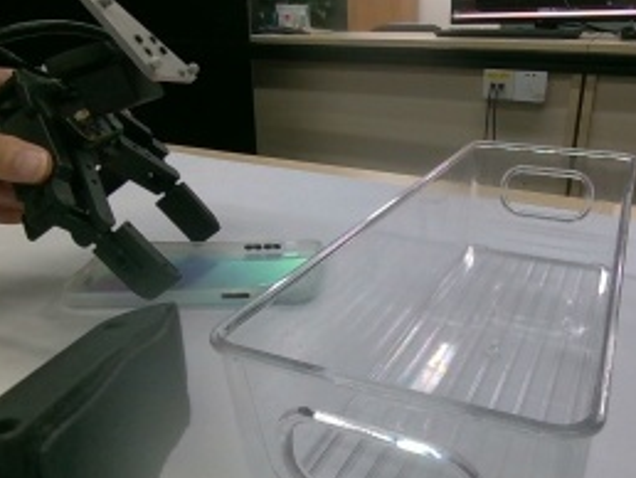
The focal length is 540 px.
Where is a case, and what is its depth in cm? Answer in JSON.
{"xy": [444, 328], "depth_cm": 28.1}
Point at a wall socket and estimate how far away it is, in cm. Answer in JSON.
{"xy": [511, 85], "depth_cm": 143.2}
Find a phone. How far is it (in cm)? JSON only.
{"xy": [232, 269], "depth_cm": 34.3}
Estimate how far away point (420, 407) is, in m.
0.119
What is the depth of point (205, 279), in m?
0.330
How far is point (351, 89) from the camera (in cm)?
161.7
